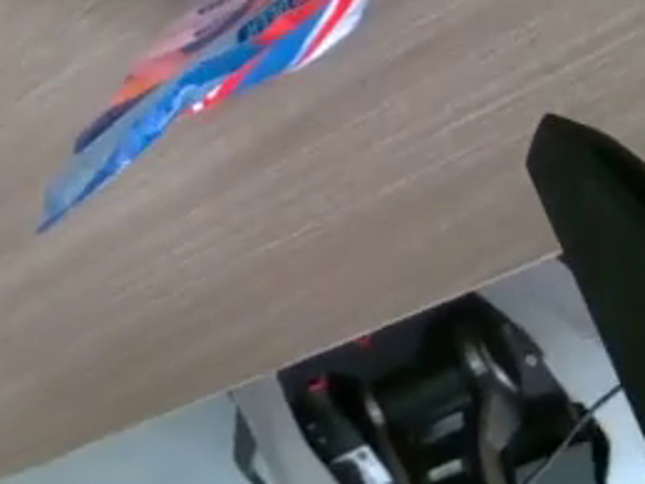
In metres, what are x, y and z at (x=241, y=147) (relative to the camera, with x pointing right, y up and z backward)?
(-0.044, 0.051, -0.434)

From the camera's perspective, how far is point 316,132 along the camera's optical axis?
16.65 inches

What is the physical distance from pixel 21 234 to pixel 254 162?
0.162 m

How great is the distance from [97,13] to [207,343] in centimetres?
20.0

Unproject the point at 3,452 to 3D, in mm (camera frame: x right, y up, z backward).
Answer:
(-223, -150, -549)

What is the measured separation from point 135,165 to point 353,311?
0.145 metres

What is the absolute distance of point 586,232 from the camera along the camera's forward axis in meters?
0.116

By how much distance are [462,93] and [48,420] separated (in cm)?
33.8

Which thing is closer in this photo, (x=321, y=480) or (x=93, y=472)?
(x=321, y=480)

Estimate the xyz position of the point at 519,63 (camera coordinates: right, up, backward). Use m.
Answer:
(0.087, 0.082, -0.394)

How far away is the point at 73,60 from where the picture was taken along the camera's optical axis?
43.6 centimetres

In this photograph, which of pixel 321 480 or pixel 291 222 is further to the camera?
pixel 321 480

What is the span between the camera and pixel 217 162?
44.0 cm

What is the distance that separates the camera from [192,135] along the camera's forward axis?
43.7cm

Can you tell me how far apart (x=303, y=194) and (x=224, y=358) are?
0.114 metres

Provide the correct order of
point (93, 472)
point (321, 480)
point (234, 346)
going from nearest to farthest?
point (234, 346), point (321, 480), point (93, 472)

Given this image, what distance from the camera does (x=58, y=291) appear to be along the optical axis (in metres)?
0.492

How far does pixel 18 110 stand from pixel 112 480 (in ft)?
4.041

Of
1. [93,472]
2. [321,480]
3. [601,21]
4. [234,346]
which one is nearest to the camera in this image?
[601,21]

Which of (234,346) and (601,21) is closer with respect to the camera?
(601,21)

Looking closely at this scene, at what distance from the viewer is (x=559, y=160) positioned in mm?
122

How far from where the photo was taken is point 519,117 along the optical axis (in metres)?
0.403

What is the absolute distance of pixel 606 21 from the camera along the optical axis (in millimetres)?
382
